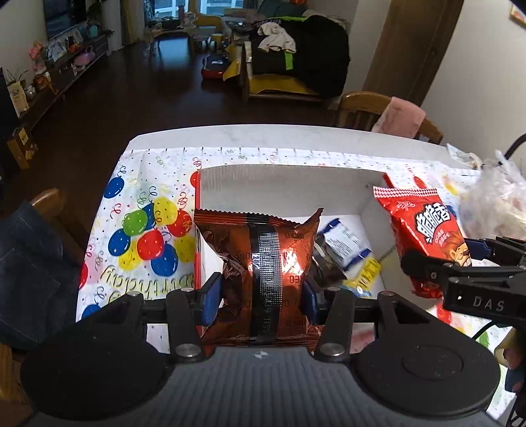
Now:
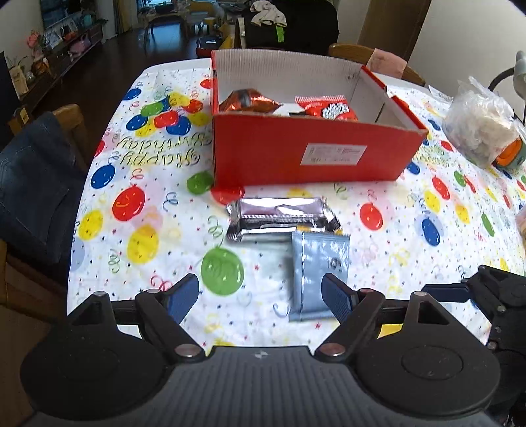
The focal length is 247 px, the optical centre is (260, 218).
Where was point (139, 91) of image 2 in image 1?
[121, 183]
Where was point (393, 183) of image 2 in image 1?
hidden
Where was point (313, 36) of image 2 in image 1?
[323, 64]
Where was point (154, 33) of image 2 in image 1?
[161, 48]
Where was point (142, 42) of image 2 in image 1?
[148, 57]
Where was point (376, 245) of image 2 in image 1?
hidden
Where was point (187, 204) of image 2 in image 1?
hidden
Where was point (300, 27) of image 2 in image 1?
[310, 54]
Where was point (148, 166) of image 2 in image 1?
hidden
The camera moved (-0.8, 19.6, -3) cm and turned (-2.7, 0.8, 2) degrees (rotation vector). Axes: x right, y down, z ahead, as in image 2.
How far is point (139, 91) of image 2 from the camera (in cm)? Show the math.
Match in image 1: (121, 183)
Lens distortion: too large to triangulate
Estimated depth: about 42.6 cm
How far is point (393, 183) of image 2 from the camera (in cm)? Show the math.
Match in image 1: hidden, so can't triangulate
Estimated depth: about 34.6 cm
